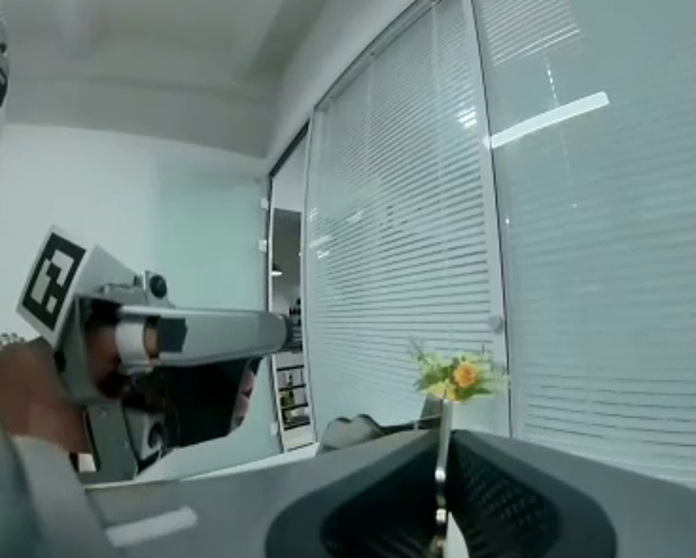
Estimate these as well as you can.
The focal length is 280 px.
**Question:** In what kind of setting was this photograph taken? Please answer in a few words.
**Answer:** Indoor room with glass partitions and blinds

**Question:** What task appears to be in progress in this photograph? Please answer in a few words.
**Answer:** Gripping a utensil-like metal object

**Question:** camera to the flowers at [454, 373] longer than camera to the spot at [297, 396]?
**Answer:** No.

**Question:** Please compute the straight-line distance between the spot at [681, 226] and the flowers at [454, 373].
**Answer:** They're about 46.8 centimeters apart.

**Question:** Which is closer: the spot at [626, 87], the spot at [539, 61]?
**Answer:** The spot at [626, 87] is nearer.

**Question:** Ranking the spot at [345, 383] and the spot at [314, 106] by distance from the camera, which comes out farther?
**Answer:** That's the spot at [314, 106].

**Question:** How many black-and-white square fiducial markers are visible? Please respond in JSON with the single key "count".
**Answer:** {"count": 1}

